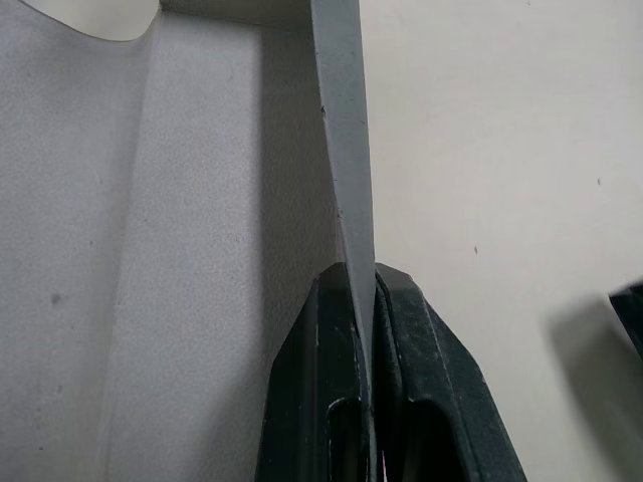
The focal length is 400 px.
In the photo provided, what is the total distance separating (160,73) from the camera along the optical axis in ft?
0.443

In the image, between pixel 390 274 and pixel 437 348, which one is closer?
pixel 437 348

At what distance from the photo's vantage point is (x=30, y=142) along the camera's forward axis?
118 mm

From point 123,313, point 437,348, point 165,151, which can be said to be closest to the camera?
point 437,348

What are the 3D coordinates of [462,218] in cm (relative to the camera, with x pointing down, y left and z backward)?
(-0.7, -3.9, -10.8)

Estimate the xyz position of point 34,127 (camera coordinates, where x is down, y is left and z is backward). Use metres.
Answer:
(-0.036, 0.088, -0.121)

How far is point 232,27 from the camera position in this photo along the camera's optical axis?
14.6cm

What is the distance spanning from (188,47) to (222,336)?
0.351 ft

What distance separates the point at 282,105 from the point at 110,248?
0.069 meters

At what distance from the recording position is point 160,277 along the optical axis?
3.87 inches

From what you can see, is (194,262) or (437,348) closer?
(437,348)

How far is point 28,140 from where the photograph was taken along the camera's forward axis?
118mm

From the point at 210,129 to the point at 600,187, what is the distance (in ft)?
0.389

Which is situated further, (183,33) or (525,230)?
(183,33)

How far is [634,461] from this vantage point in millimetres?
87

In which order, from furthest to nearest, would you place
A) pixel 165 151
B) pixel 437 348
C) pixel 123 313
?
pixel 165 151, pixel 123 313, pixel 437 348

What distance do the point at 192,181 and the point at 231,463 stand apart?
0.075 m

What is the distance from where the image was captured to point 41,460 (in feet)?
0.264

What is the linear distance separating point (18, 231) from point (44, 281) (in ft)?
0.054

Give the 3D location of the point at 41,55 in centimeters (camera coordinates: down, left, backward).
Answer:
(-6.4, 9.5, -13.4)

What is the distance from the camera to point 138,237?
0.105m

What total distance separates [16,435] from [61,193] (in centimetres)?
6.2

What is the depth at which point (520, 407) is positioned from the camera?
8.9cm
